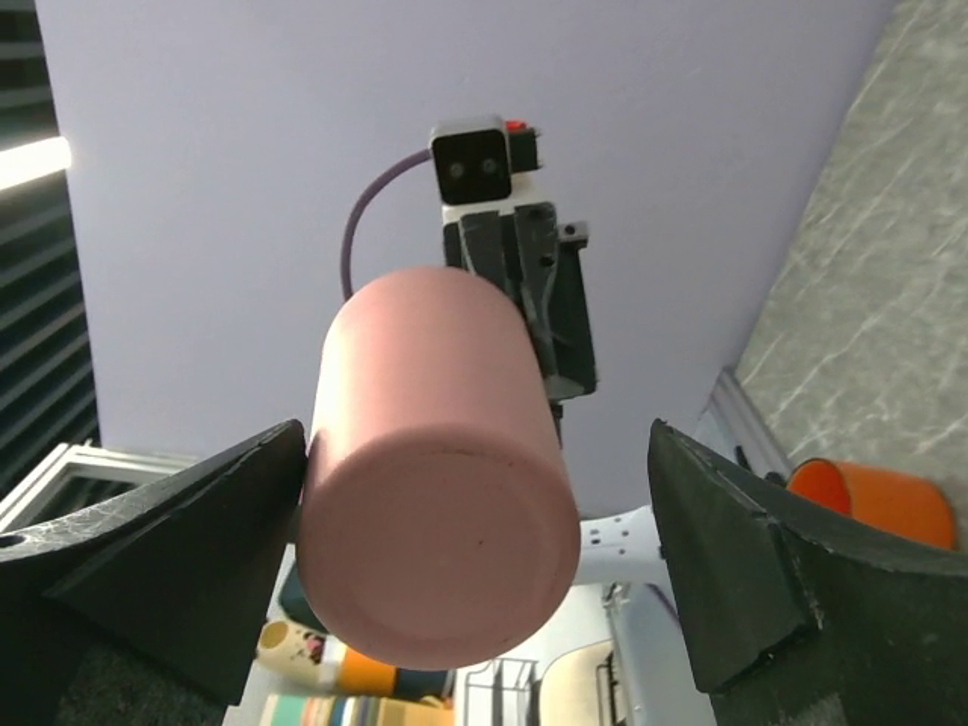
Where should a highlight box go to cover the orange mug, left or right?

Right.

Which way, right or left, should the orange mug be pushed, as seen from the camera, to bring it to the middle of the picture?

Left.

